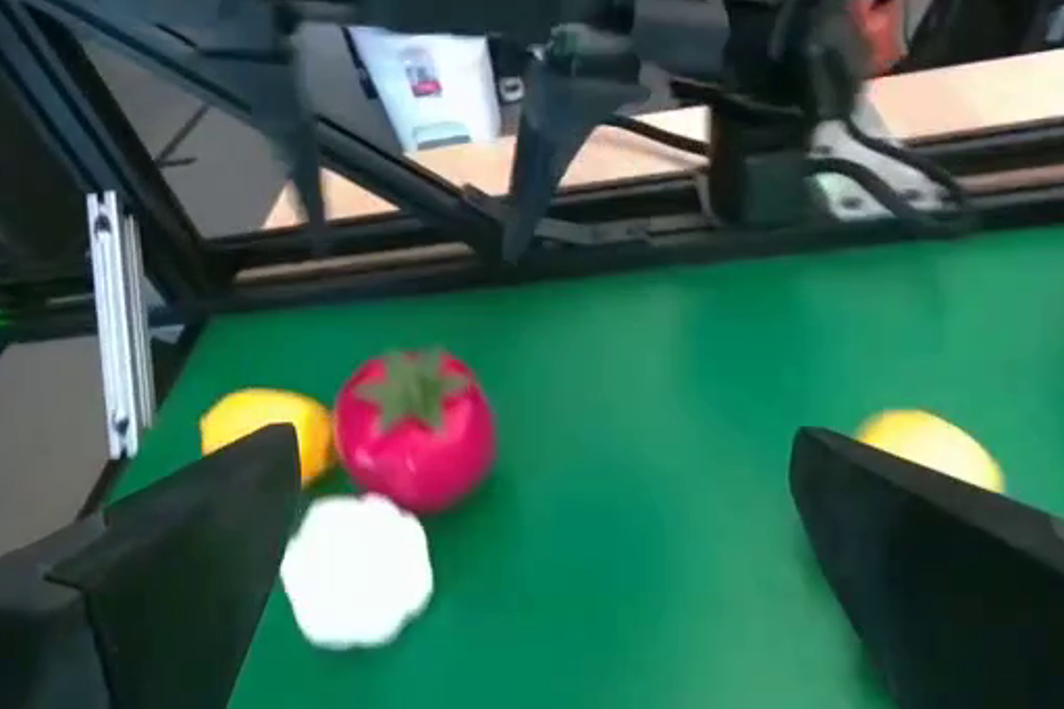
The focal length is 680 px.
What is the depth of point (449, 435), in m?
0.269
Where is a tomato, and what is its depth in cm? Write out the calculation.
Pixel: (416, 439)
Edges: (335, 437), (493, 428)
Apparent size = √((493 − 335)² + (437 − 428)²) = 158 px
Actual size ≈ 6.5 cm
Depth = focal length × actual size / apparent size = 680 × 6.5 / 158 = 28.0 cm
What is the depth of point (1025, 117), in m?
0.408
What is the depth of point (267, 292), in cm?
44.3
